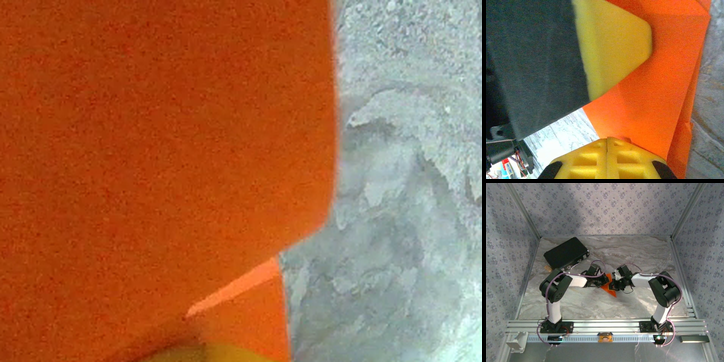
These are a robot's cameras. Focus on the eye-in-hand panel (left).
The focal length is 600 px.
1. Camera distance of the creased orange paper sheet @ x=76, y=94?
5.7 cm
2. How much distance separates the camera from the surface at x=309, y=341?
12.8 cm
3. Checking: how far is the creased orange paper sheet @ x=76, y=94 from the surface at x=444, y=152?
12.8 cm
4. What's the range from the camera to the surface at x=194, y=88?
6.9 cm
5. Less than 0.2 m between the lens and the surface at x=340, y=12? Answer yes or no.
yes
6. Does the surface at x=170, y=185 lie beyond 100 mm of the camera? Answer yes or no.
no
